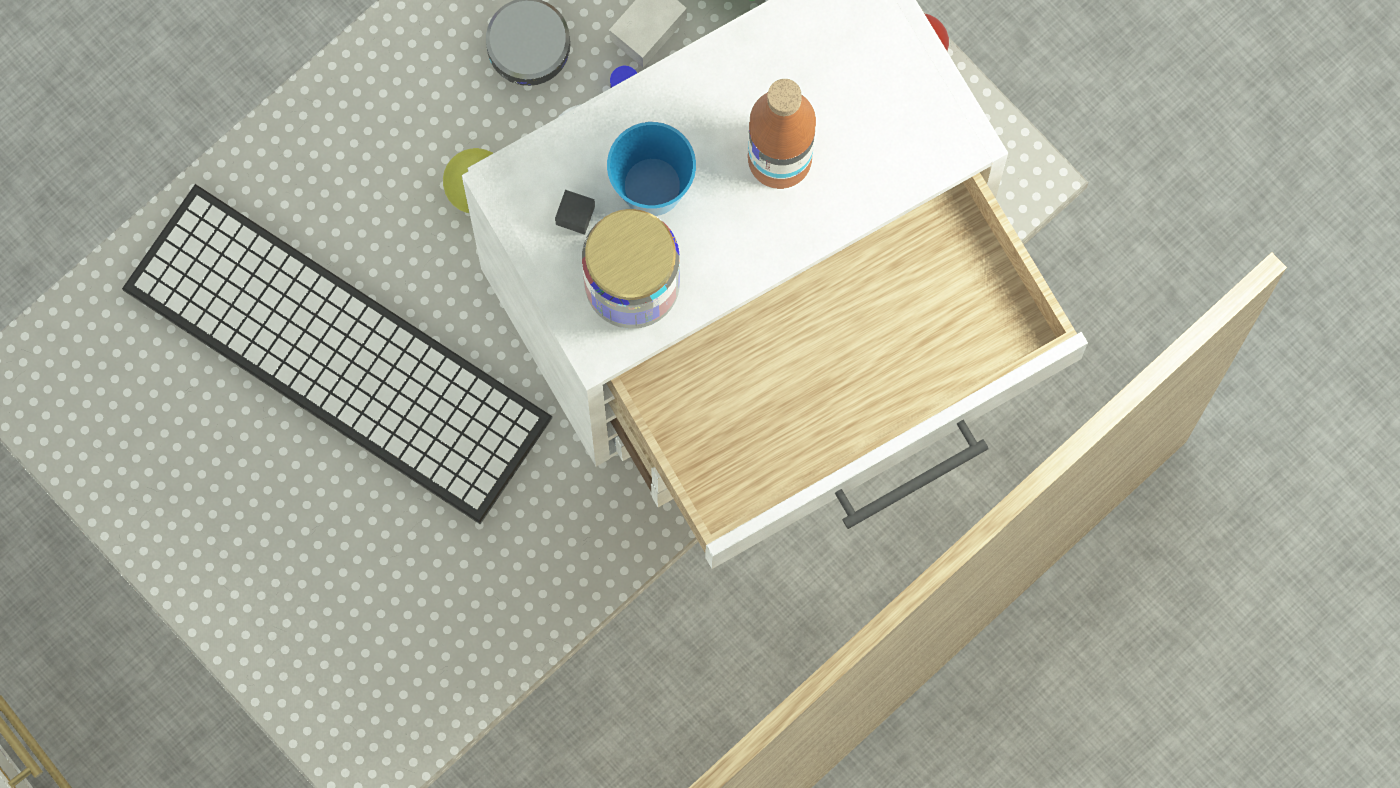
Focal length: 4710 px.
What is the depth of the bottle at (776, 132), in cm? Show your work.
True size ≈ 5.8 cm
Edge pixels: (749, 131), (814, 135)
Size in the image = √((814 - 749)² + (135 - 131)²) = 65 px
Depth = focal length · true size / size in the image = 4710 · 5.8 / 65 = 420.3 cm
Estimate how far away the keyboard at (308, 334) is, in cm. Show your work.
True size ≈ 43.4 cm
Edge pixels: (158, 236), (516, 470)
Size in the image = √((516 - 158)² + (470 - 236)²) = 428 px
Depth = focal length · true size / size in the image = 4710 · 43.4 / 428 = 477.6 cm
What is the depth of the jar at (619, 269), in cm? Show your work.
True size ≈ 8.6 cm
Edge pixels: (583, 269), (679, 269)
Size in the image = 679 - 583 = 96 px
Depth = focal length · true size / size in the image = 4710 · 8.6 / 96 = 421.9 cm
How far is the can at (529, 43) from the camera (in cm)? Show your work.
True size ≈ 8.4 cm
Edge pixels: (486, 43), (569, 43)
Size in the image = 569 - 486 = 83 px
Depth = focal length · true size / size in the image = 4710 · 8.4 / 83 = 476.7 cm
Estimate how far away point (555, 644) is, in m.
4.686
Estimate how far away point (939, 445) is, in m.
5.347
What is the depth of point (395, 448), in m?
4.706
